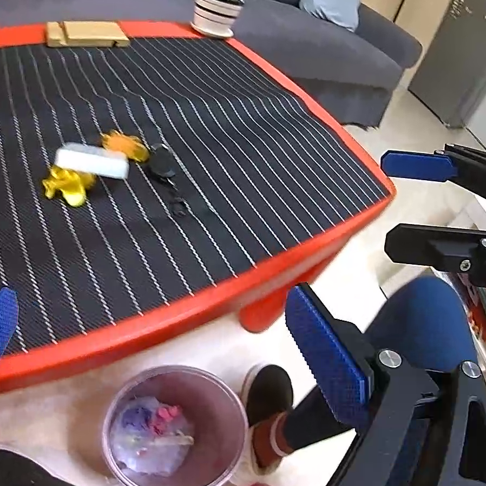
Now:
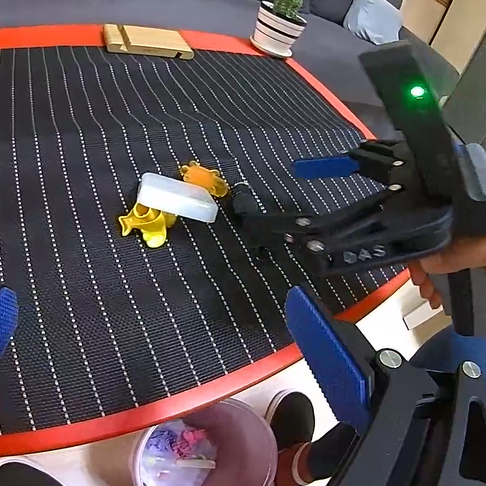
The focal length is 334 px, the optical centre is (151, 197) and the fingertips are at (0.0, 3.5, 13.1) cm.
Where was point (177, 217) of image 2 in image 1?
[94, 177]
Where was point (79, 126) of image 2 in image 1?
[15, 112]
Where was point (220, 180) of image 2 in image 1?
[140, 145]
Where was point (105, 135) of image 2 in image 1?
[36, 117]
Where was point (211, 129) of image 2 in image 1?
[138, 105]
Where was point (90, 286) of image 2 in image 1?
[19, 243]
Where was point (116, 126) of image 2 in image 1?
[47, 108]
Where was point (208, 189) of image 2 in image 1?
[126, 153]
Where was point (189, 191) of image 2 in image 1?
[106, 154]
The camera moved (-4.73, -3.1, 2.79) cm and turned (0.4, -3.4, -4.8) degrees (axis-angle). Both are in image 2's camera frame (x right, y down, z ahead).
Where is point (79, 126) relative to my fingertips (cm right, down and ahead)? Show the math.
In image 1: (15, 112)
Lens distortion: too large to triangulate
Estimated depth ≈ 29.7 cm
Right of the camera ≈ -6.6 cm
Down from the camera ≈ -6.5 cm
From the fingertips = (right, down, depth) - fingertips = (-6.6, -6.5, 29.7) - (0.0, 3.5, 13.1) = (-6.6, -10.0, 16.6) cm
Would the fingertips close on that exact spot? no
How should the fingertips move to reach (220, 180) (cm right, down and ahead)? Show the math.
In image 1: (140, 145)
Lens distortion: small
Without the rotation = (140, 145) rotated by (-0.4, 3.4, 4.8) degrees = (164, 147)
Parallax in x = 164 - 220 = -56 px
Pixels from centre = 164 - 151 = 13 px
Depth = (focal length × move right - pixels from centre × move ahead) / parallax = (334 × (-4.73) - 13 × 2.79) / (-56) = (-1579.82 - 36.27) / (-56) = -1616.09 / (-56) = 28.9 cm
Right of the camera = (x - centre x) × depth / focal length = (220 - 151) × 28.9 / 334 = 6.0 cm
Down from the camera = (y - centre y) × depth / focal length = (180 - 197) × 28.9 / 334 = -1.5 cm
From the fingertips = (right, down, depth) - fingertips = (6.0, -1.5, 28.9) - (0.0, 3.5, 13.1) = (6.0, -5.0, 15.8) cm
Would the fingertips close on that exact spot? no
